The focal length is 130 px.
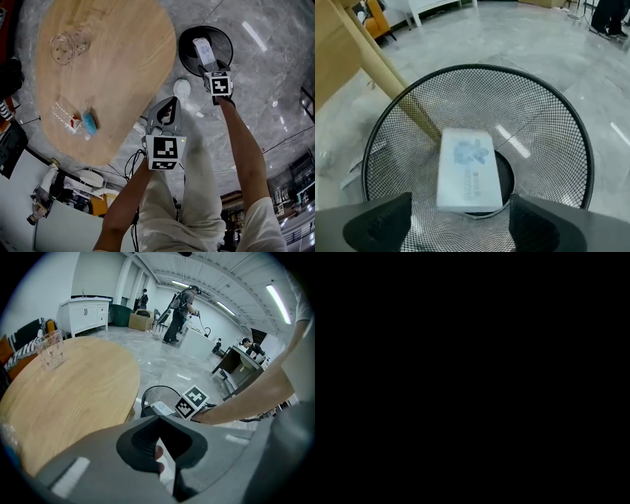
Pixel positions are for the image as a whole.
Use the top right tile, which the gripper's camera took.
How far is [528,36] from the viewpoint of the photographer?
75.2 cm

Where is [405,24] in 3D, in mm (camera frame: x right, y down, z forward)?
(-970, -1557, 1470)

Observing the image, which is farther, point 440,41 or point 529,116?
point 440,41

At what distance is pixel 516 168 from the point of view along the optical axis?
0.336 metres

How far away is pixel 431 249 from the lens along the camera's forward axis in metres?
0.242

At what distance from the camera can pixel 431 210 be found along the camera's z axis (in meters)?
0.304

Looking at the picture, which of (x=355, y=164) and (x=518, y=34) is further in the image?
(x=518, y=34)

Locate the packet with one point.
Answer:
(467, 169)

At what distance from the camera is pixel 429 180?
0.352 metres

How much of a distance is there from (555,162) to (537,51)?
2.014 feet

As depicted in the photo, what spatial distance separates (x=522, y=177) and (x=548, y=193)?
3.40 inches

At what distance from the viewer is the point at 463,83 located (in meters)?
0.543

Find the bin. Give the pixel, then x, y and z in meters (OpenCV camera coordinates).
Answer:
[550,134], at (0.252, 0.024, 0.377)

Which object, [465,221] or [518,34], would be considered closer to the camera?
[465,221]

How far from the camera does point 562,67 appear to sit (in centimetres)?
54.7

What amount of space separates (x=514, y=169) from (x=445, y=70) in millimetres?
304

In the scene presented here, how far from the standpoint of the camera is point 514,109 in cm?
44.1

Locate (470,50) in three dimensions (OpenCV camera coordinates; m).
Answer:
(-0.004, -0.454, 0.702)

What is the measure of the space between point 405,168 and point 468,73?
487 mm
